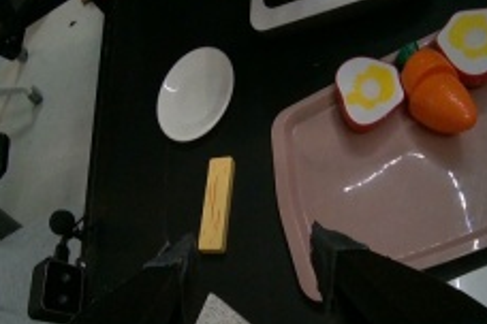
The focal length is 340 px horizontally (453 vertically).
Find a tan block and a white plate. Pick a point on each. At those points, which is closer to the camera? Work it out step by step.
Tan block: pixel (221, 205), depth ≈ 34.3 cm
White plate: pixel (195, 94), depth ≈ 41.6 cm
Compare the depths: 34.3 < 41.6
Closer: tan block
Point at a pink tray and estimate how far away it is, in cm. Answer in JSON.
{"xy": [389, 201], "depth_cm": 28.8}
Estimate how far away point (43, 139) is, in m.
1.66
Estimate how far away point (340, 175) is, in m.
0.31
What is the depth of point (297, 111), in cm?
34.5
